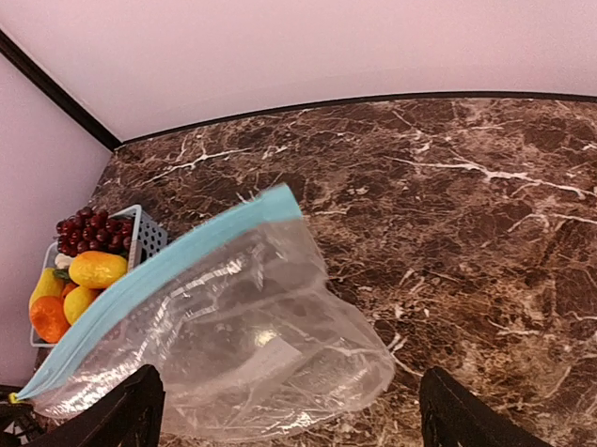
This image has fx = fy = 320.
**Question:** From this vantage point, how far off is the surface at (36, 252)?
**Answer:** 22.7 inches from the camera.

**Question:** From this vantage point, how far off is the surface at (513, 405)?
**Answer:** 9.3 inches from the camera.

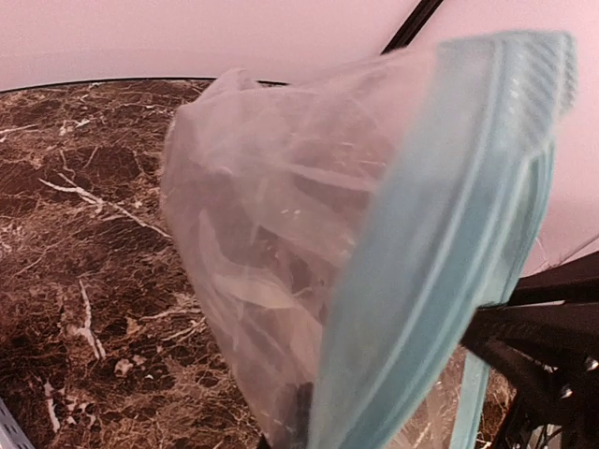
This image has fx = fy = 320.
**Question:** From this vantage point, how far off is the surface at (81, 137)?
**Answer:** 12.1 inches from the camera.

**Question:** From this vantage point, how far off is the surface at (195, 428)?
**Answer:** 8.3 inches from the camera.

